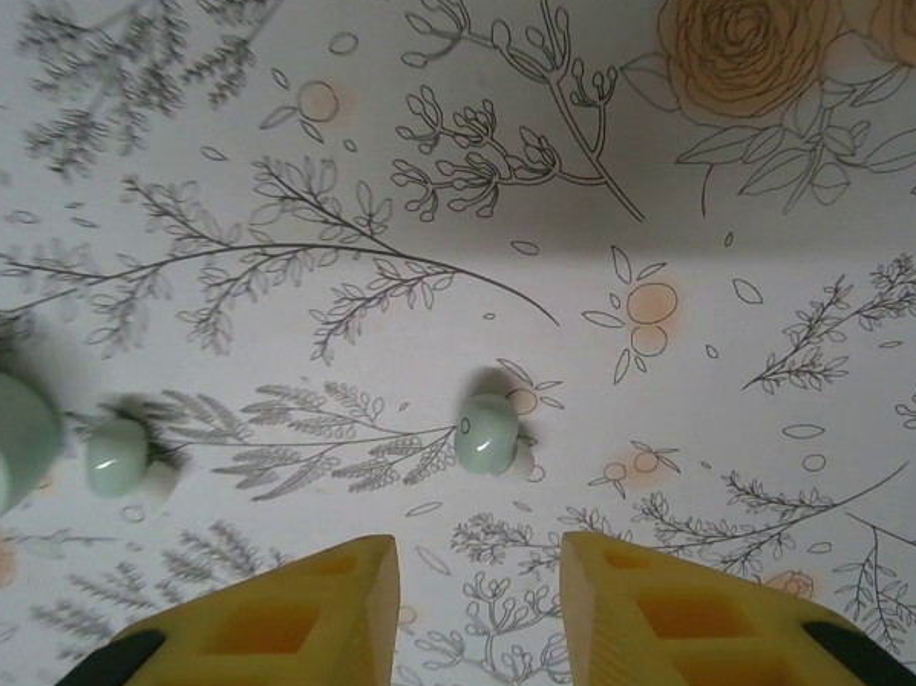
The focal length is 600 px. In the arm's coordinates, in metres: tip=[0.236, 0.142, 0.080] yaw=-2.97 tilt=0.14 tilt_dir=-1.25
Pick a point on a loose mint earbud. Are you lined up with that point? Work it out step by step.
Loose mint earbud: pixel (484, 434)
Spot straight below the gripper: (481, 404)
Gap right in the image ≈ 0.001 m
Gap up in the image ≈ -0.006 m
Image right, in the arm's axes = (cos(yaw), sin(yaw)) = (cos(-2.97), sin(-2.97)) = (-0.985, -0.171)
Image up, in the arm's axes = (-sin(yaw), cos(yaw)) = (0.171, -0.985)
Move = gap right × image right + gap up × image up = 0.001 × (-0.985, -0.171) + (-0.006) × (0.171, -0.985) = (-0.002, 0.006) m
Target = tip + move = (0.236, 0.142) + (-0.002, 0.006) = (0.234, 0.148) m
Length of the move = √((-0.002)² + 0.006²) = 0.006 m
Lined up (within 0.02 m)? 0.006 < 0.02, so yes
